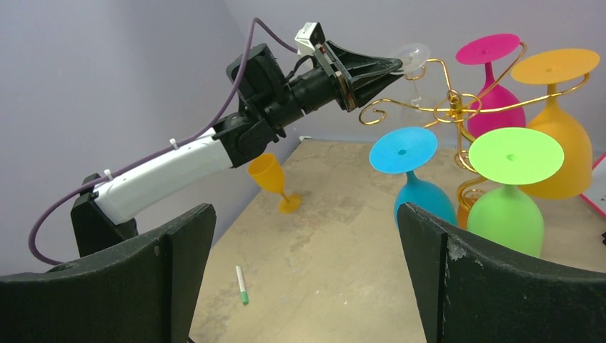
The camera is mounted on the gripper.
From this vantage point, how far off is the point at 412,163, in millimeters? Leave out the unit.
328
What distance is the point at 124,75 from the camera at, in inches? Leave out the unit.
29
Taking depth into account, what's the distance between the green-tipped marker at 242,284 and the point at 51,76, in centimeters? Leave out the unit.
62
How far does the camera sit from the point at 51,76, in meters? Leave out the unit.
0.65
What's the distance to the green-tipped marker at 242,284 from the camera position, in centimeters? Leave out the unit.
76
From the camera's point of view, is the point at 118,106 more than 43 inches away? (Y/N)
N
